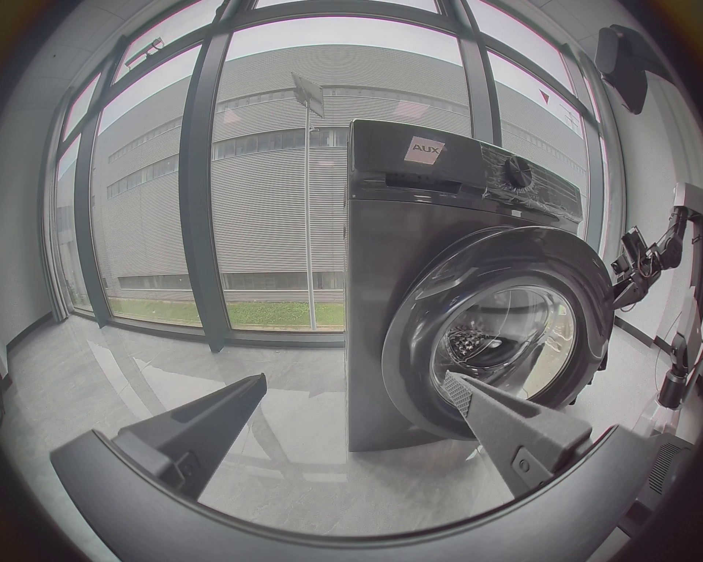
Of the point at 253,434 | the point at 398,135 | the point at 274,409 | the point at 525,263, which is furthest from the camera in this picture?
the point at 274,409

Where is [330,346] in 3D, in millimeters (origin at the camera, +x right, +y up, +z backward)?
(-115, -368, -1028)

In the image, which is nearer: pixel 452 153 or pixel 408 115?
pixel 452 153

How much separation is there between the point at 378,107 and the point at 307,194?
0.56 meters

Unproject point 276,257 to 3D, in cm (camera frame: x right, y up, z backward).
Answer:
(-38.4, 12.3, -93.0)

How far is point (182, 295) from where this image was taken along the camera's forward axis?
37.68 inches

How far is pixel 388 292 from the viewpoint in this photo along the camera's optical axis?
0.30 m

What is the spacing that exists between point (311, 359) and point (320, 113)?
1.23m

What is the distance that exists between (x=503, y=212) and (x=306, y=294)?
0.92 m

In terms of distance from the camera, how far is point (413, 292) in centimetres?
26.8

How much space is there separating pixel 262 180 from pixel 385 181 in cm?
81.3

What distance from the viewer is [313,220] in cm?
88.5

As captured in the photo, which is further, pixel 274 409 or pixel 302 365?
pixel 302 365

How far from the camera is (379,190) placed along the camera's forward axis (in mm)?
249

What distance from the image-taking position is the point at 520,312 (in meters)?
0.37

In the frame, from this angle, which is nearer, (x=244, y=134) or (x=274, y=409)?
(x=274, y=409)

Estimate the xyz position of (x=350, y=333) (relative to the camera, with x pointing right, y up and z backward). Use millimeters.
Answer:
(-1, -91, -324)

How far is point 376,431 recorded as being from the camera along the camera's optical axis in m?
0.43

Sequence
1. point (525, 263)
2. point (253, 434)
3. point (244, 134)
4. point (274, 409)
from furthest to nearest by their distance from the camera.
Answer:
point (244, 134) > point (274, 409) > point (253, 434) > point (525, 263)

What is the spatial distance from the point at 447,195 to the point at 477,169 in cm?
7.2

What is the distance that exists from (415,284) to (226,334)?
1151mm

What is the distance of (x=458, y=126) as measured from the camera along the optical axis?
0.75 m

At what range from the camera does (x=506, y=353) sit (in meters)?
0.39
